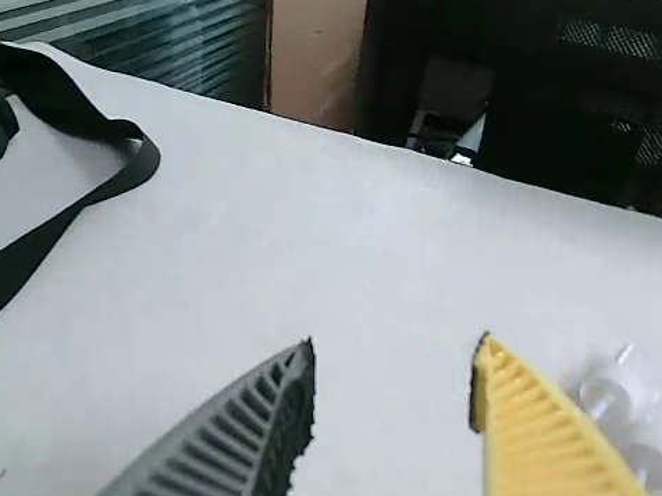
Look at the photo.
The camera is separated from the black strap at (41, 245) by 34.0 centimeters.
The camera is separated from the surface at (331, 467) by 25.1 centimeters.
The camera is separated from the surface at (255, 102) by 105.7 centimeters.
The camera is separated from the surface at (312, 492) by 24.1 centimeters.
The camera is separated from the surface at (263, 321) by 31.4 centimeters.
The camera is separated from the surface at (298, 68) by 109.8 centimeters.
